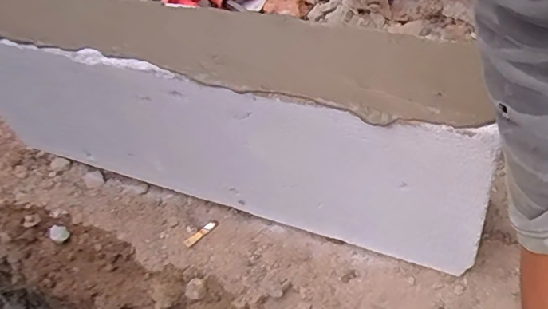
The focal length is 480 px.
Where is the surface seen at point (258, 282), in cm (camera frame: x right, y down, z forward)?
(-1.5, 13.2, 51.0)

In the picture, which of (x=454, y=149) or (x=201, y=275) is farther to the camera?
(x=201, y=275)

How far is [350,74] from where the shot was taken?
374mm

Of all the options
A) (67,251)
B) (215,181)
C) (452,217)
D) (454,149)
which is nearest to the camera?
(454,149)

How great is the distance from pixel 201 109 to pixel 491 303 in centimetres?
32.1

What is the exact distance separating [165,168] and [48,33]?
18.5 cm

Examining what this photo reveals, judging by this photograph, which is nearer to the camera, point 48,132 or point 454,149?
point 454,149

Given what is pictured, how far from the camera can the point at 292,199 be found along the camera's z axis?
1.585 ft

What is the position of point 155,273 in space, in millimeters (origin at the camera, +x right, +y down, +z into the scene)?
(-127, 129, 542)

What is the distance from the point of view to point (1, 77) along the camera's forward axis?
1.733 ft

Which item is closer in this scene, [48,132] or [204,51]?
[204,51]

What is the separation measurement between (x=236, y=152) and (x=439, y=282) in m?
0.23

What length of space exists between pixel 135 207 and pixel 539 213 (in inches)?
17.90

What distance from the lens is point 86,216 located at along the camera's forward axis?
595mm

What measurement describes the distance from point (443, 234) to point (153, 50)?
0.981 ft

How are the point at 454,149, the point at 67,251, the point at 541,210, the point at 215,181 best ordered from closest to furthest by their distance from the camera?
the point at 541,210
the point at 454,149
the point at 215,181
the point at 67,251

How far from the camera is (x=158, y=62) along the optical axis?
417 millimetres

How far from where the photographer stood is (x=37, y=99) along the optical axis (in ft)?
1.79

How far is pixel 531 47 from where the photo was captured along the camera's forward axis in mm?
234

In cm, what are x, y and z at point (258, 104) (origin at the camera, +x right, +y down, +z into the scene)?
(-1.3, -4.1, 39.2)

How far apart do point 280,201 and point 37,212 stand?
12.07 inches

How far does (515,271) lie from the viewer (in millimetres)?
453

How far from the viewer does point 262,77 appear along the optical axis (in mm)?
385
